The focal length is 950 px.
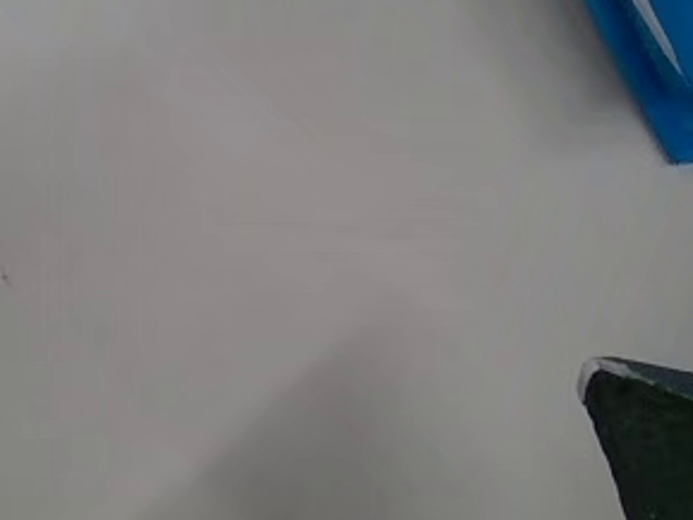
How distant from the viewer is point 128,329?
0.145 meters

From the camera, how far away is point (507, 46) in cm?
19.7

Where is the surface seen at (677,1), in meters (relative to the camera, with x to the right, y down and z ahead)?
(0.058, -0.046, 0.182)

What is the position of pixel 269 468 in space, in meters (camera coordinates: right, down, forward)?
(-0.011, 0.031, 0.137)

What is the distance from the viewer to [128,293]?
0.148 meters

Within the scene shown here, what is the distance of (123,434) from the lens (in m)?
0.135

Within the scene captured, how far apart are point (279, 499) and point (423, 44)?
9.9cm

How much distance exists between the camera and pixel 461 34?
0.643 feet

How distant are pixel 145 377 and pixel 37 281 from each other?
0.081ft

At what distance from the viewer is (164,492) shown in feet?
0.432

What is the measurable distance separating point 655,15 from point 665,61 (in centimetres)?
1.2

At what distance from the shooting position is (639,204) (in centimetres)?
18.1

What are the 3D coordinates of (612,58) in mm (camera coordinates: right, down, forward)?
(52, -40, 200)

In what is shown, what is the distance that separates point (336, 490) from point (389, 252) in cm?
4.3

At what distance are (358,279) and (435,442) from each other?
3.0 centimetres

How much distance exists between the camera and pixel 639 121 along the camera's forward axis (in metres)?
0.192

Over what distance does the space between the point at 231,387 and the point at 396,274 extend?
3.5cm

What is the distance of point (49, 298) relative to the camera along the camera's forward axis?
5.72 inches
